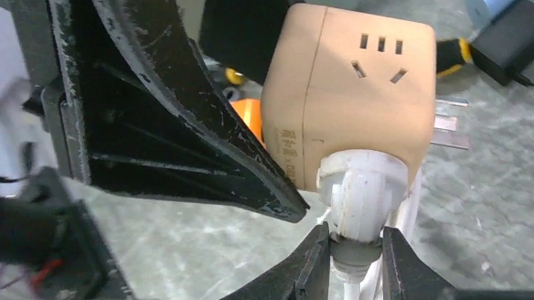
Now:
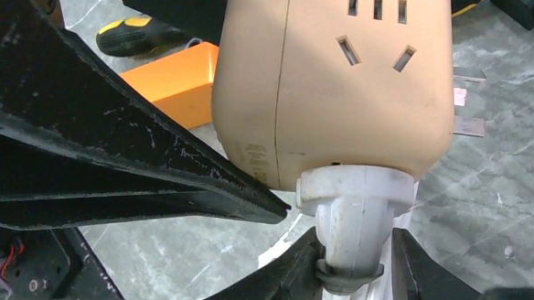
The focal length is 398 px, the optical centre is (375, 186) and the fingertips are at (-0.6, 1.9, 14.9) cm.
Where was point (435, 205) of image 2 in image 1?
[424, 227]
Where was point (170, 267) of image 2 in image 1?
[187, 281]
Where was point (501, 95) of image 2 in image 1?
[481, 137]
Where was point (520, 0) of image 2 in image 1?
[495, 62]
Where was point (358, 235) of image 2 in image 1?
[362, 202]
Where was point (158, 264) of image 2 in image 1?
[177, 279]
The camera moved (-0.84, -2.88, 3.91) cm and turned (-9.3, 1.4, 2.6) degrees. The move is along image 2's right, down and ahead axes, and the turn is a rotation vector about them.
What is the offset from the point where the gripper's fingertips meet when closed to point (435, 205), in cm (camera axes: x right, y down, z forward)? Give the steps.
Match in image 1: (424, 227)
Lens distortion: small
Corrected for the turn = (424, 227) rotated by (9.3, -1.4, -2.6) degrees = (414, 160)
Shift in y = 160 - 205 = -45 px
Pixels from centre = 160 - 186 = -26 px
Depth = (focal length * move down - pixels from centre * move ahead) / shift = (398 * (-2.88) - (-26) * 3.91) / (-45) = (-1146.24 - (-101.66)) / (-45) = -1044.58 / (-45) = 23.2 cm
Right of the camera = (x - centre x) * depth / focal length = (435 - 375) * 23.2 / 398 = 3.5 cm
Down from the camera = (y - centre y) * depth / focal length = (205 - 186) * 23.2 / 398 = 1.1 cm
From the fingertips = (right, down, depth) - fingertips = (3.5, 1.1, 23.2) - (-0.6, 1.9, 14.9) = (4.1, -0.8, 8.3) cm
Between the fingers? no
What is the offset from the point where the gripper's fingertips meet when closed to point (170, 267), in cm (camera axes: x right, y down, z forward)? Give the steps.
Match in image 1: (187, 281)
Lens distortion: small
Corrected for the turn = (187, 281) rotated by (9.3, -1.4, -2.6) degrees = (183, 224)
Shift in y = 224 - 267 = -43 px
Pixels from centre = 224 - 186 = 38 px
Depth = (focal length * move down - pixels from centre * move ahead) / shift = (398 * (-2.88) - 38 * 3.91) / (-43) = (-1146.24 - 148.58) / (-43) = -1294.82 / (-43) = 30.1 cm
Right of the camera ~ -15.6 cm
Down from the camera ~ 6.2 cm
From the fingertips = (right, down, depth) - fingertips = (-15.6, 6.2, 30.1) - (-0.6, 1.9, 14.9) = (-15.0, 4.3, 15.2) cm
Between the fingers? no
